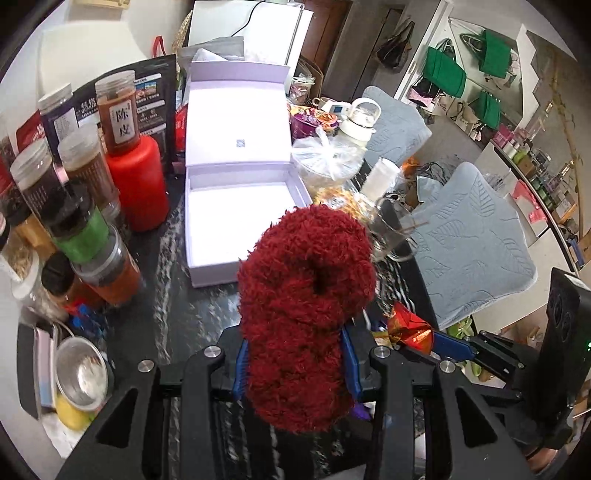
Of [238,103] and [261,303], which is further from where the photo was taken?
[238,103]

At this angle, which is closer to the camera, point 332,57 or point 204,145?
point 204,145

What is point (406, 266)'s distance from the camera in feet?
1.517

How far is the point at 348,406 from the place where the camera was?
8.4cm

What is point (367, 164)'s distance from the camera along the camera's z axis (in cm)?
66.7

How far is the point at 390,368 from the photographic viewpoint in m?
0.067

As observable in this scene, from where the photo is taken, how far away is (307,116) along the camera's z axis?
53.7cm

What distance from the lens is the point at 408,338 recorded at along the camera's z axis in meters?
0.146

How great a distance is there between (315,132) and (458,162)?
1881 millimetres

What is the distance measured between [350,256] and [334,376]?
0.167 ft

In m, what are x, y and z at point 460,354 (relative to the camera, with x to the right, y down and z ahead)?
(0.142, 0.089, 0.139)

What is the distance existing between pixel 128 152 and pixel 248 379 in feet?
1.098

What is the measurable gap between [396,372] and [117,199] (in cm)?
35.8

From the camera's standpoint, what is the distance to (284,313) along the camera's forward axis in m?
0.084

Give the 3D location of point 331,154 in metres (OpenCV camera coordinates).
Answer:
(0.077, -0.200, 0.442)

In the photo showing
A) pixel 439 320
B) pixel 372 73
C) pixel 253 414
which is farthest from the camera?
pixel 372 73

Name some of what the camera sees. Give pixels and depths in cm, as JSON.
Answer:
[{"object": "bench", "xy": [192, 307], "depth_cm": 30.7}, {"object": "dark red fluffy scrunchie", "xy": [303, 310], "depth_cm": 8.4}]

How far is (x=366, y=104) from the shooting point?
0.569m
